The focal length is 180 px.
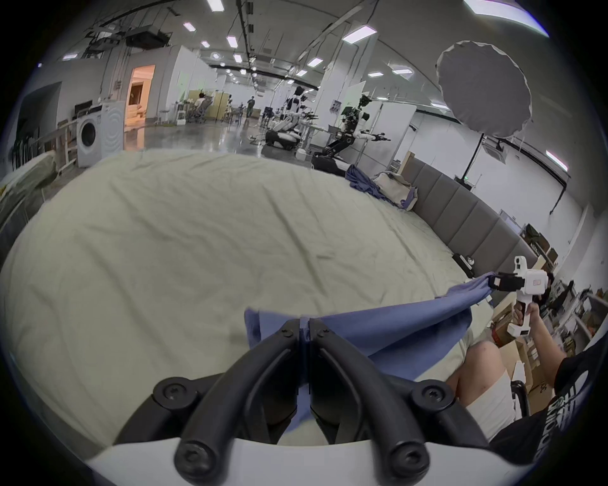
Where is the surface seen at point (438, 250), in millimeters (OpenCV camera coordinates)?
(663, 32, 729)

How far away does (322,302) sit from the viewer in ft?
0.998

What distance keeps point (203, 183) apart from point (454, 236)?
4.097 feet

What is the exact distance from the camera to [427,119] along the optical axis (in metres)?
5.883

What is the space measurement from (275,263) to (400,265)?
38.0 centimetres

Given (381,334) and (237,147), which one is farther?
(237,147)

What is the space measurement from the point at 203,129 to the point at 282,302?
5.541 m

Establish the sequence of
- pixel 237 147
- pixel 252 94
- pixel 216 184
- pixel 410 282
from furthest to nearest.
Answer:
pixel 252 94 > pixel 237 147 > pixel 216 184 > pixel 410 282

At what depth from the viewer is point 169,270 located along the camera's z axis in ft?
0.797

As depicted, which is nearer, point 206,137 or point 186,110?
point 206,137

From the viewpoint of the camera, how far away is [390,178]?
43.58 inches

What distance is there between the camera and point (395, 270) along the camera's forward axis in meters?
0.464

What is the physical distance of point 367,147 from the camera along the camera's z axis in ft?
10.332

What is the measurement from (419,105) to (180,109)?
969.0cm

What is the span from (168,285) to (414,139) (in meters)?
10.095

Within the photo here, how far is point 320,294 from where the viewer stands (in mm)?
319

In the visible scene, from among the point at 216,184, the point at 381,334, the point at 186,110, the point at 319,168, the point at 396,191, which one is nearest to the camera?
the point at 381,334

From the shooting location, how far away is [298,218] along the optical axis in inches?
19.93

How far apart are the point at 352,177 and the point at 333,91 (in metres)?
5.592

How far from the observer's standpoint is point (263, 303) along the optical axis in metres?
0.266

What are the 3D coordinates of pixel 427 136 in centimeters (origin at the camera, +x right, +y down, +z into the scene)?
(576.7, -498.4, 609.3)

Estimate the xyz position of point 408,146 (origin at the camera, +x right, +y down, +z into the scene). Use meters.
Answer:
(5.207, -4.888, 7.189)

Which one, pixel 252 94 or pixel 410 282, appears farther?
pixel 252 94
